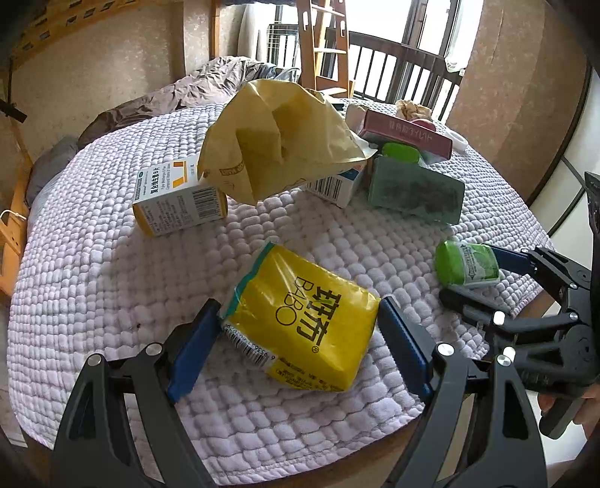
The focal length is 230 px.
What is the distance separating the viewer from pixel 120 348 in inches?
3.26

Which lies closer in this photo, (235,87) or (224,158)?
(224,158)

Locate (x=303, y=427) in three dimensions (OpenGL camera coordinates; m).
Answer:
(0.002, -0.077, -0.075)

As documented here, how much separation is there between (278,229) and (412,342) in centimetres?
9.7

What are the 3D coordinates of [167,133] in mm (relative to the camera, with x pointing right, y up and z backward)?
(-150, 128, -211)

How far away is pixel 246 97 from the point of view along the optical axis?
8.2 cm

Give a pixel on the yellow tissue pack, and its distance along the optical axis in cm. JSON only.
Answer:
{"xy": [300, 319], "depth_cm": 8.5}

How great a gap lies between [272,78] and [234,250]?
6.123ft

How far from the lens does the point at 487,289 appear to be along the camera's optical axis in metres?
0.123

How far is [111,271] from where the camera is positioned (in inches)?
4.21

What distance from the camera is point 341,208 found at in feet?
0.510

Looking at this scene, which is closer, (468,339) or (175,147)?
(468,339)

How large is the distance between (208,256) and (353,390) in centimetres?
10.2

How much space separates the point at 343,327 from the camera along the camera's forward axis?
0.087 meters

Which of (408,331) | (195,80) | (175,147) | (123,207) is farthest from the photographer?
(195,80)

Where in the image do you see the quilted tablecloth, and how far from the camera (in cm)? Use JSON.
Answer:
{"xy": [112, 300], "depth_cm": 9.7}

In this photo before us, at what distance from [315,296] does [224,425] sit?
7.0 cm

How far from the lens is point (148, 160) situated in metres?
0.177

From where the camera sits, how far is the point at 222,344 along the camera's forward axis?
9.5cm
